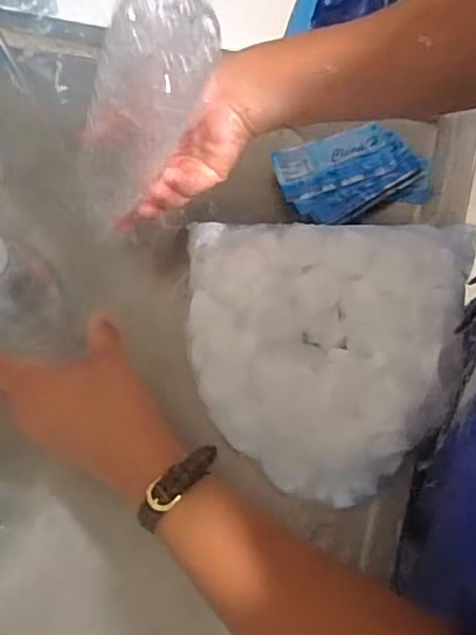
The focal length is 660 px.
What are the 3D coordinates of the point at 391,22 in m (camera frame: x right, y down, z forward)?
(0.099, -0.188, 0.424)

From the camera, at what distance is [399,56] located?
43.0 centimetres

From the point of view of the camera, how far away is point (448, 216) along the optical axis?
0.56 meters

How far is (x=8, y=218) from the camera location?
0.61 meters

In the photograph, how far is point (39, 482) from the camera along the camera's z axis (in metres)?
0.51

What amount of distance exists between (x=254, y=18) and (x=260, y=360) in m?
0.53

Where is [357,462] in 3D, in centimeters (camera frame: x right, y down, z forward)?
(8.1, 9.8, 43.2)

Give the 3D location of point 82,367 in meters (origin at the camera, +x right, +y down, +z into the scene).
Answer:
(-0.093, 0.031, 0.401)

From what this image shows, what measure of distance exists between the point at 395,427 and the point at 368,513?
9.2 centimetres

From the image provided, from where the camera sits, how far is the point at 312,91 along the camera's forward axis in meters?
0.46

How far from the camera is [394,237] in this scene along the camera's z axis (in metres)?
0.48

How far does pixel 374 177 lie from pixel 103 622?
15.95 inches

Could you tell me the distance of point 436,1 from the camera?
41.3 centimetres

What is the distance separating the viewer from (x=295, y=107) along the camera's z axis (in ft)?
1.52

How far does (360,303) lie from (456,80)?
16.2 centimetres

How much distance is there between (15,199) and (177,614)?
1.254 feet

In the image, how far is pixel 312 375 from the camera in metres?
0.46

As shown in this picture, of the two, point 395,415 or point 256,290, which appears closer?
point 395,415
